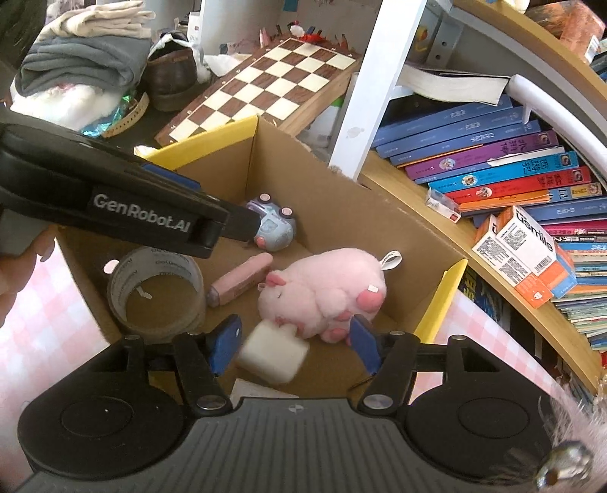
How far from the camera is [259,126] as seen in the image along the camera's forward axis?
0.872ft

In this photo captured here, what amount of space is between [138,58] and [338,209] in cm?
35.9

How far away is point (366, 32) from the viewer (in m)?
0.454

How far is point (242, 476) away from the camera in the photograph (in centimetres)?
3.6

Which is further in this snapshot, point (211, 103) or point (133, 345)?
point (211, 103)

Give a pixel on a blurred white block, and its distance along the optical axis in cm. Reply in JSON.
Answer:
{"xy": [273, 352], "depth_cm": 18.8}

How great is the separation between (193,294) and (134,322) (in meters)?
0.065

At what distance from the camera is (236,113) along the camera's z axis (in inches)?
12.79

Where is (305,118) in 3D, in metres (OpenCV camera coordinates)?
(0.015, -0.174, 0.341)

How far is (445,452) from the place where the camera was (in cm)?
3.7

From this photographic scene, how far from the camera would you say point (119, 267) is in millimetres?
209

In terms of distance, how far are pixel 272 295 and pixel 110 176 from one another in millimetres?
175

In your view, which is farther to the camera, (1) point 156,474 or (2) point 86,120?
(2) point 86,120

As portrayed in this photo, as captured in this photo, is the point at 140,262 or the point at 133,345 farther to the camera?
the point at 140,262

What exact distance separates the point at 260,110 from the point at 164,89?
0.162 meters

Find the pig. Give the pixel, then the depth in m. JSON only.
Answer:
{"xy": [326, 292], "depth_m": 0.215}

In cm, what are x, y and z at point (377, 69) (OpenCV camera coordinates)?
(9.2, -20.1, 25.3)

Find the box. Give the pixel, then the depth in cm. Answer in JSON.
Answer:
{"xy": [334, 212], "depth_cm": 26.1}

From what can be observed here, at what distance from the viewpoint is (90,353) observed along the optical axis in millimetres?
197

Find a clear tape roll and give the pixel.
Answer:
(159, 296)

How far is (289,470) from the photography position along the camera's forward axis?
3.8cm
